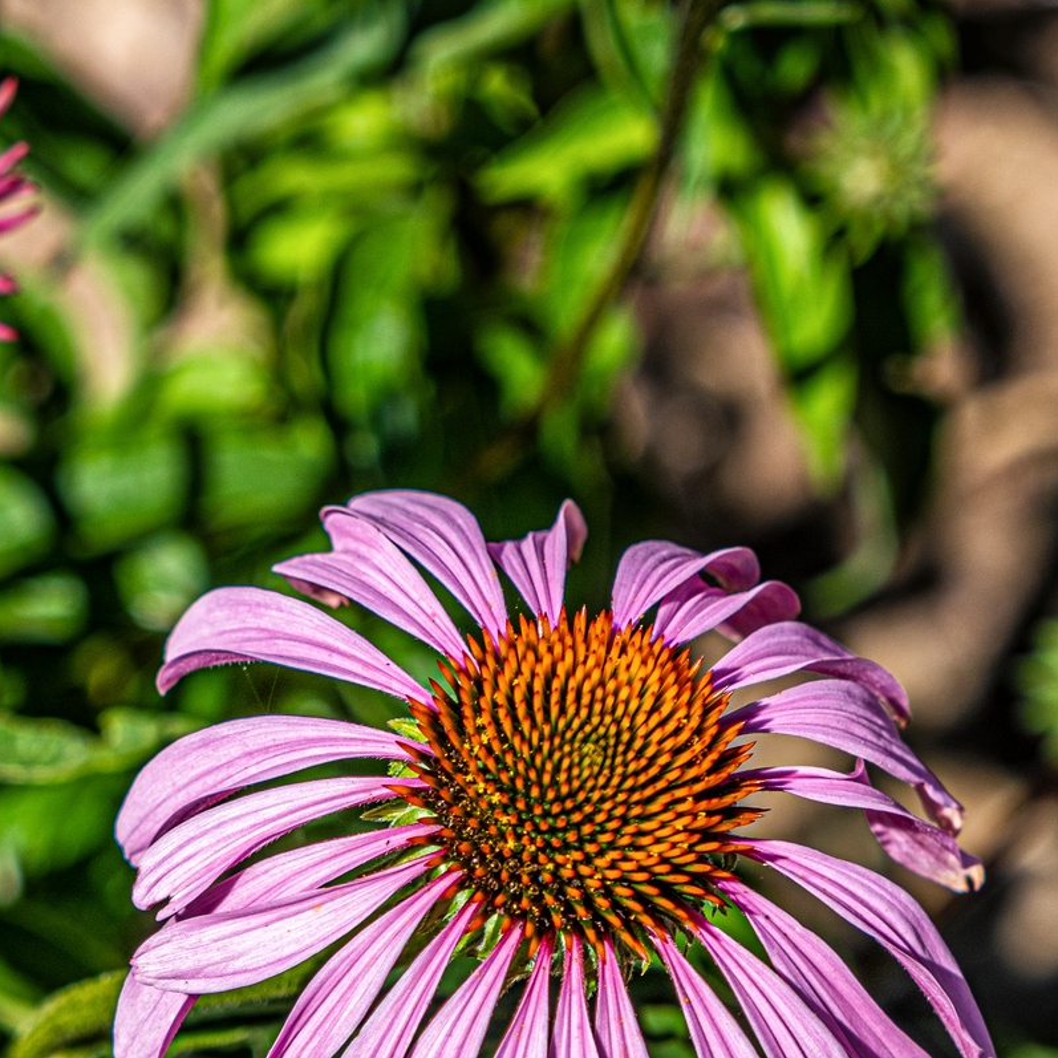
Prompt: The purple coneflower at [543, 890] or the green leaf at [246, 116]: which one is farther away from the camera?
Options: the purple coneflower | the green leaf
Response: the green leaf

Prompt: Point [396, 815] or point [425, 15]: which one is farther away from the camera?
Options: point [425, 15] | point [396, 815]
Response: point [425, 15]

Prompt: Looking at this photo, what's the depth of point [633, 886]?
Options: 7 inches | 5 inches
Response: 7 inches

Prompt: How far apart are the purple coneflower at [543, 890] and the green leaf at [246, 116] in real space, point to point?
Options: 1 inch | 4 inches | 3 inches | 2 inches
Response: 4 inches

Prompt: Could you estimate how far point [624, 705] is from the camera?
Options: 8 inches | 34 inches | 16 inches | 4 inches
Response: 8 inches

